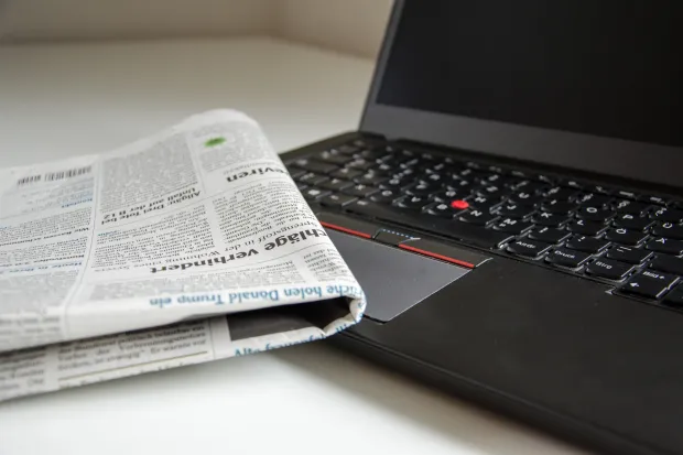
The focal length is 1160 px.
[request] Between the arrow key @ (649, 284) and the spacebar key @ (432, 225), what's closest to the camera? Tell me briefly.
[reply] The arrow key sits closer.
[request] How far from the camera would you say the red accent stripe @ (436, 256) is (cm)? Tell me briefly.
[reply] Maybe 44.5 cm.
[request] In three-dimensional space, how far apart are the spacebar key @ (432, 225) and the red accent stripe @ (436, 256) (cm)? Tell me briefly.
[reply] The distance is about 3.3 cm.
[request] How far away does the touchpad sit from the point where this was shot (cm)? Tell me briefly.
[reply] Estimated at 43.4 cm.
